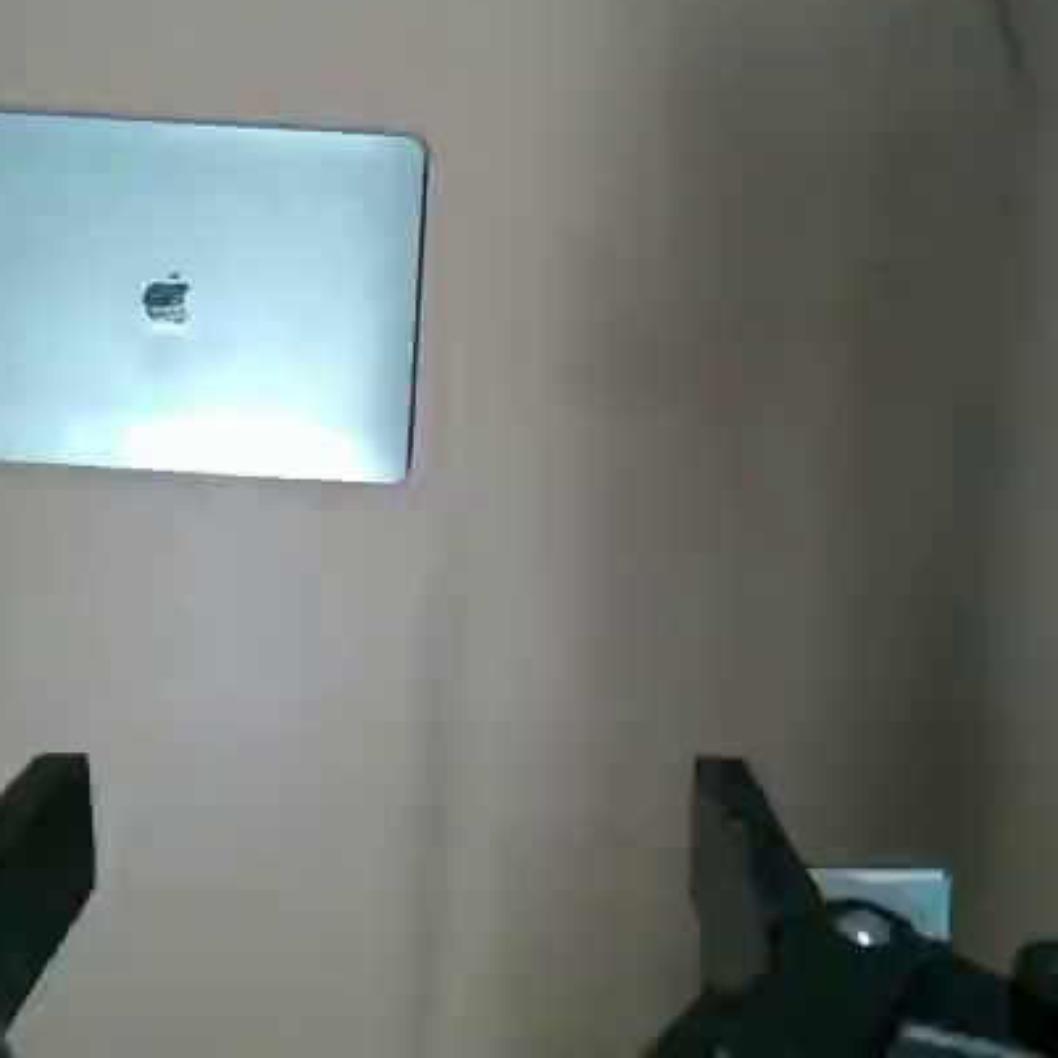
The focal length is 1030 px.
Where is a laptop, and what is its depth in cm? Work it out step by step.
Location: (164, 296)
Opposite edges: (161, 468), (179, 124)
Span in pixels = sqrt((179 - 161)^2 + (468 - 124)^2) = 344 px
Real span: about 21.1 cm
Depth = focal length * real span / span in pixels = 1030 * 21.1 / 344 = 63.2 cm
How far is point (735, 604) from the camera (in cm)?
65.1
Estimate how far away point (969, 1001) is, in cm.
9.3
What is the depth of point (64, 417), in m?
0.63
